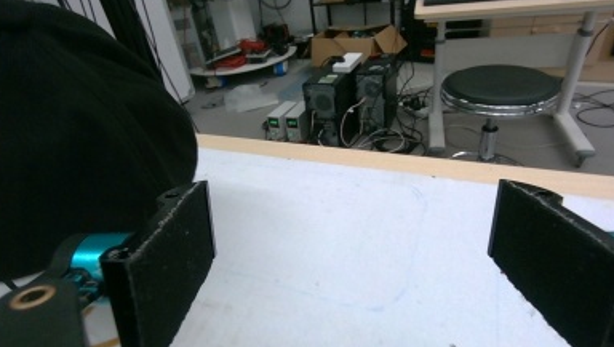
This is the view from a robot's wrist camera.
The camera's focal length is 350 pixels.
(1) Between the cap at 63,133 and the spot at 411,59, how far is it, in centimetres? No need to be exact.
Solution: 281 centimetres
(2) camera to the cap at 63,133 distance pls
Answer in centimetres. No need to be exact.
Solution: 20 centimetres
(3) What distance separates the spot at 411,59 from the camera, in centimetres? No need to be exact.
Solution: 270 centimetres
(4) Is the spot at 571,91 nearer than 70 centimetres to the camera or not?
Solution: no
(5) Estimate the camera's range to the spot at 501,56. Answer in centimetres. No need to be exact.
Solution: 154 centimetres
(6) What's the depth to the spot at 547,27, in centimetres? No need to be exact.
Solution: 161 centimetres
